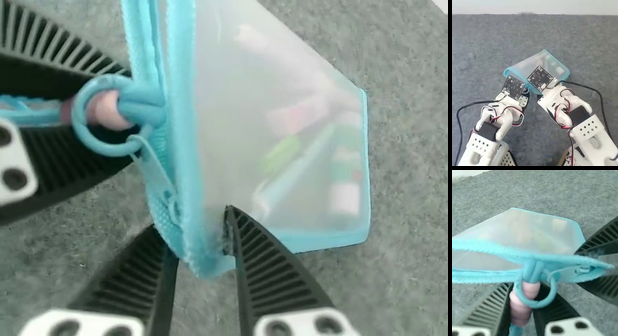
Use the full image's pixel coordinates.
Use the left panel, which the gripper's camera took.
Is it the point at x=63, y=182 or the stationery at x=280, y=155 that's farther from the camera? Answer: stationery at x=280, y=155
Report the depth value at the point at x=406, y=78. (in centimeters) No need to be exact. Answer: 30
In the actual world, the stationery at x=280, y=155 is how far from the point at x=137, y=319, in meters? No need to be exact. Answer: 0.17
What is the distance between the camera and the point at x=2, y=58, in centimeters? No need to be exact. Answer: 10
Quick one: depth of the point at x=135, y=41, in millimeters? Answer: 119
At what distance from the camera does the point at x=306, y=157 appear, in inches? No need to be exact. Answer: 9
